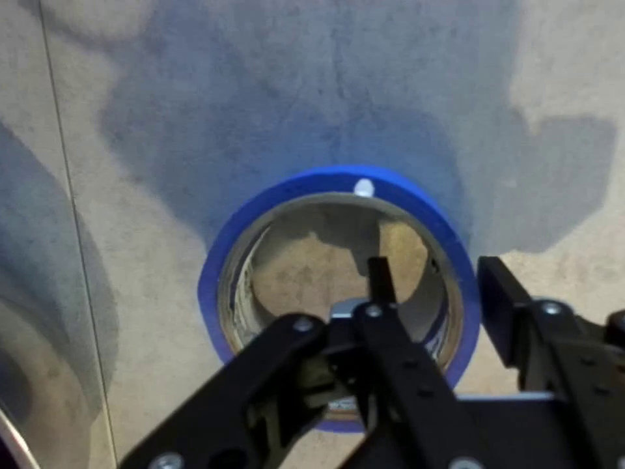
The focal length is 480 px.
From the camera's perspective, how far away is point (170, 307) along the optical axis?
20.7 cm

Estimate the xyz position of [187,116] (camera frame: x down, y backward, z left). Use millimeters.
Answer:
(-43, -177, 45)

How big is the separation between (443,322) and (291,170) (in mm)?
80

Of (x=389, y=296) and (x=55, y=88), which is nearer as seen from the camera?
(x=389, y=296)

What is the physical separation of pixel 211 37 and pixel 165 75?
0.022 meters

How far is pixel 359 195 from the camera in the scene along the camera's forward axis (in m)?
0.149

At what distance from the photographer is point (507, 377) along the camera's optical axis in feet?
0.658

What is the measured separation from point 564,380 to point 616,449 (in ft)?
0.068

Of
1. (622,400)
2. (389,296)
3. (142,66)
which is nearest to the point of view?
(622,400)

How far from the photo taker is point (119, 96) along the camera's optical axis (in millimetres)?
178

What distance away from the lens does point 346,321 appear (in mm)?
133

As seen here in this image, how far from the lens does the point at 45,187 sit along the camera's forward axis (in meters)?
0.194

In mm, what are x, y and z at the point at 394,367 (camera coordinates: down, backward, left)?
(27, -95, -16)

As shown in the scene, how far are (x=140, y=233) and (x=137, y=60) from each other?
6.5cm

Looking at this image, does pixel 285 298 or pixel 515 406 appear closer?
pixel 515 406

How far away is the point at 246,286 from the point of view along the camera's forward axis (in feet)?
0.636

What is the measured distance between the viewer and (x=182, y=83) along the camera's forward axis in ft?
0.568

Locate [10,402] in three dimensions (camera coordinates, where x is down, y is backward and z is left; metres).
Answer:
(0.051, -0.151, 0.091)

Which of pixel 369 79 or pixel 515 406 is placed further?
pixel 369 79

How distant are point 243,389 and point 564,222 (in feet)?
0.432

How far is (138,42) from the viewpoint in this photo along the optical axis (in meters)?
0.171

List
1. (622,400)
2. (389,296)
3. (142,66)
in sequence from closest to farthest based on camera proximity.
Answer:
(622,400) → (389,296) → (142,66)

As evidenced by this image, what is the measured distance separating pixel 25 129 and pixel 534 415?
193mm
